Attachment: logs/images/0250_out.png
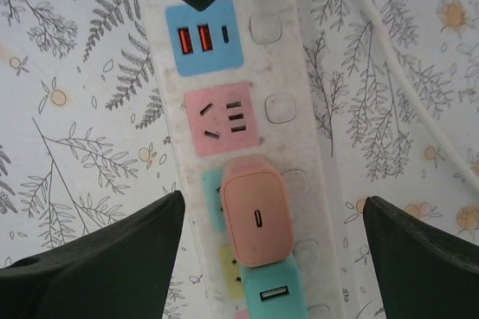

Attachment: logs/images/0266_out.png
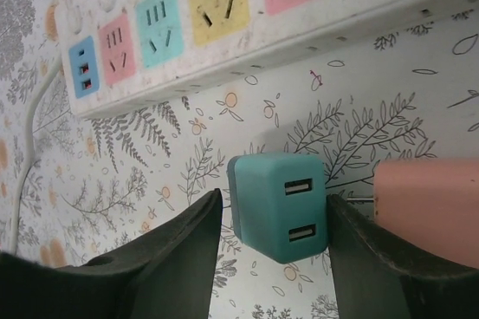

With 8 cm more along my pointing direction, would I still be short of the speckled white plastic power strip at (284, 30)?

No.

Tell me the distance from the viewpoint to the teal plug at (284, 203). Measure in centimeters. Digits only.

12.5

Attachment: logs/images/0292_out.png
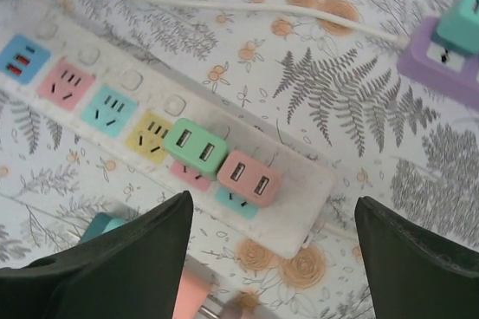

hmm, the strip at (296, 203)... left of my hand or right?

right

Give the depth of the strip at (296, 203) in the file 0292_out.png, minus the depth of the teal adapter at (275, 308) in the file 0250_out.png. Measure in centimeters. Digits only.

12.1

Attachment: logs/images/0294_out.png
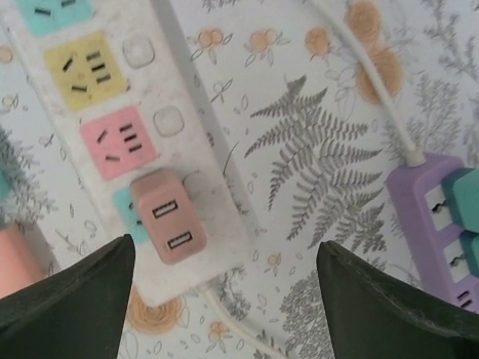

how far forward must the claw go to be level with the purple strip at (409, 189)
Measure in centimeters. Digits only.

11.5

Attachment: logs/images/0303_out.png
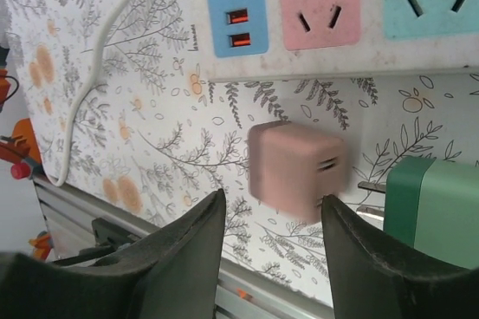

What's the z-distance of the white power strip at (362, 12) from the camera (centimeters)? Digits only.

11.7

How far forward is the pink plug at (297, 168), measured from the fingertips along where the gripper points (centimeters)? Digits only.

1.5

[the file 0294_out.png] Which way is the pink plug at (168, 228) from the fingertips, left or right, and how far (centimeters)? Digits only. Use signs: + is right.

-2.9

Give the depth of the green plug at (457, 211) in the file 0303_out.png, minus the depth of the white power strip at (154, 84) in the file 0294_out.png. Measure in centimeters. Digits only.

-11.1

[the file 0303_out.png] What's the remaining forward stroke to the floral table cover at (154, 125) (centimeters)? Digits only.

11.4

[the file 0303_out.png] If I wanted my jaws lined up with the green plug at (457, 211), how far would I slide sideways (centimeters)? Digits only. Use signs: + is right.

6.5

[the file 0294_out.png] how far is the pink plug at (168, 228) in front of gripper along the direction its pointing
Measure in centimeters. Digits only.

3.4

